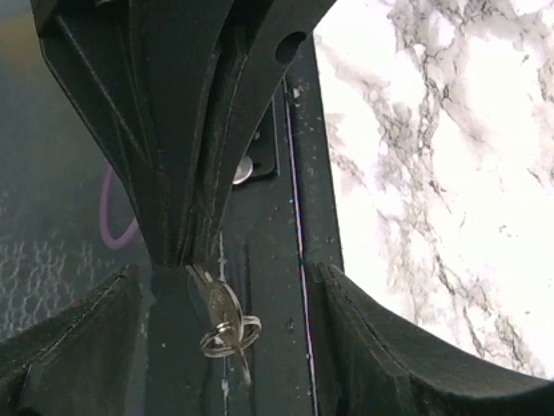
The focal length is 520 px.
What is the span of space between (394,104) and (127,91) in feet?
1.13

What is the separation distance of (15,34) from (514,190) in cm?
58.3

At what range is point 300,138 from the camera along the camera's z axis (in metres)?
0.46

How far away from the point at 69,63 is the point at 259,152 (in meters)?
0.31

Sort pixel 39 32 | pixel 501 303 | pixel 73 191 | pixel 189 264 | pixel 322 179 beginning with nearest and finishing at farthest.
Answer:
pixel 39 32, pixel 189 264, pixel 501 303, pixel 322 179, pixel 73 191

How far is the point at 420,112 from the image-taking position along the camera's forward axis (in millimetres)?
435

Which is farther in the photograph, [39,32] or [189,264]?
[189,264]

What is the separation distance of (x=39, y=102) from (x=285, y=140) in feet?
0.95

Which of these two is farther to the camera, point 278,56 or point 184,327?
point 184,327

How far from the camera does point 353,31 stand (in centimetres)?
49.2

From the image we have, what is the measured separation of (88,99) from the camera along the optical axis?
0.479 ft

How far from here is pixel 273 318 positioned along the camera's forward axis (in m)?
0.39

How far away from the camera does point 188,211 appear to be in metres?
0.14

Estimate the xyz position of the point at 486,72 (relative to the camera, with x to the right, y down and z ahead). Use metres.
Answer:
(0.171, -0.111, 0.436)

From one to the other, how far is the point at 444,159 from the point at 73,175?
1.099ft

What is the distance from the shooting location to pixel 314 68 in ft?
1.60

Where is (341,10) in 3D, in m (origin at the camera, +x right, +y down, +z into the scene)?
(0.062, -0.191, 0.508)

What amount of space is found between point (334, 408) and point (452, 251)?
0.949 feet

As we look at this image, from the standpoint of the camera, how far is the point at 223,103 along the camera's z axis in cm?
12.2

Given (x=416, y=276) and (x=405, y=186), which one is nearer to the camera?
(x=416, y=276)

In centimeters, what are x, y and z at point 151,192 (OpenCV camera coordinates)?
(-3.6, -0.4, 14.6)

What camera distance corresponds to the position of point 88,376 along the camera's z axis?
9.7 centimetres

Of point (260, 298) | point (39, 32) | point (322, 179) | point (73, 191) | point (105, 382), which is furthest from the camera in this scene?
point (73, 191)
